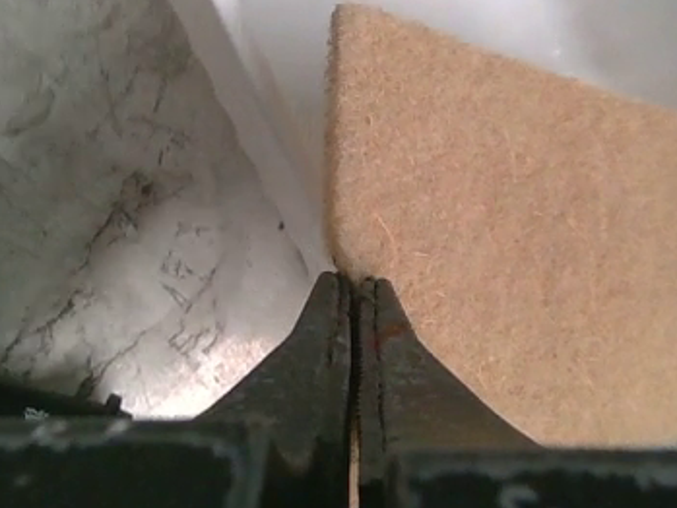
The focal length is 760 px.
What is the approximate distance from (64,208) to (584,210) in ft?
0.468

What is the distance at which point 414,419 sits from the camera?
0.081 metres

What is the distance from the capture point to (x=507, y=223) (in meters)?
0.173

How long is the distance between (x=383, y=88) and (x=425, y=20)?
12.0 centimetres

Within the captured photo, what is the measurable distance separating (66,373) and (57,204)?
4.8 centimetres

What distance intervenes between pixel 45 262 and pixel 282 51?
0.316ft

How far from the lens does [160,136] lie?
228 mm

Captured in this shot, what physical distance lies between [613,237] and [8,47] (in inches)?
6.73

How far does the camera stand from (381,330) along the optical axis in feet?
0.366

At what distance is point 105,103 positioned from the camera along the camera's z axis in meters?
0.220

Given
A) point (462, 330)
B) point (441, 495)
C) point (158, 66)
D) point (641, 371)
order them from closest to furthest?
point (441, 495) → point (462, 330) → point (641, 371) → point (158, 66)

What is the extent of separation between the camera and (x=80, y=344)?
8.77 inches

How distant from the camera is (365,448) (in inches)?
2.79

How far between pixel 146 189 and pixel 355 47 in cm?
10.1

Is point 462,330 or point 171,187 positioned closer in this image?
point 462,330

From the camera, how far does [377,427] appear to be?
78 millimetres

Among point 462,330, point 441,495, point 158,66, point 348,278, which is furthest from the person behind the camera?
point 158,66

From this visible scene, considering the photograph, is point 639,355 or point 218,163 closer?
point 639,355

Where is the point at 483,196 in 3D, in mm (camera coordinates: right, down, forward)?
(33, -13, 170)

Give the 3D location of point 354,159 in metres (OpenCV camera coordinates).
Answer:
(0.003, -0.018, 0.147)

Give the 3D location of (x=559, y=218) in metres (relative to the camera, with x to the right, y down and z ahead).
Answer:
(0.054, -0.009, 0.183)

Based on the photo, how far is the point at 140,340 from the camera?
0.230 m

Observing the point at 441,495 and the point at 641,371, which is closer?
the point at 441,495
